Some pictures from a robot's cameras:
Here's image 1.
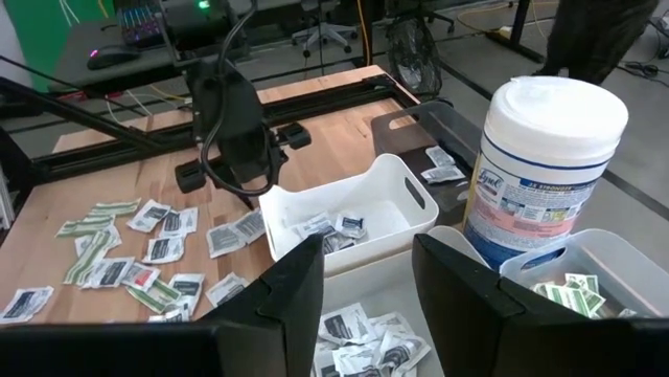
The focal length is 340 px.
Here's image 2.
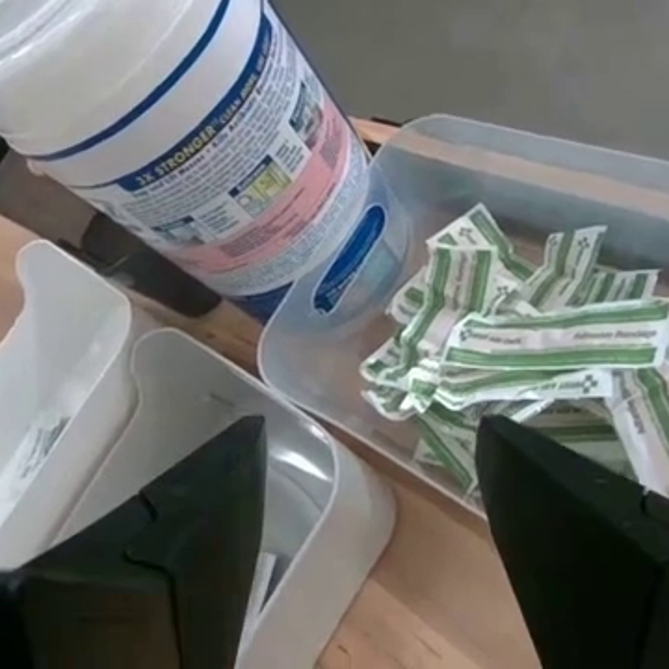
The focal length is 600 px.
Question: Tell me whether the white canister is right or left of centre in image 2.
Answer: Left

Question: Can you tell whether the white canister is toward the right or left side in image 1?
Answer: Right

